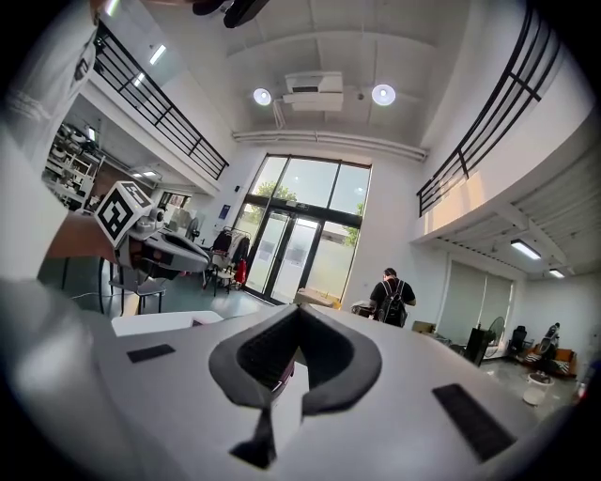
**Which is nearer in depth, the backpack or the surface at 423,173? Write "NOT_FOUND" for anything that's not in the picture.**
the backpack

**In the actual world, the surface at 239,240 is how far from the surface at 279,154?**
approximately 3.32 m

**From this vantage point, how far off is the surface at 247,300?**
approximately 3.04 m

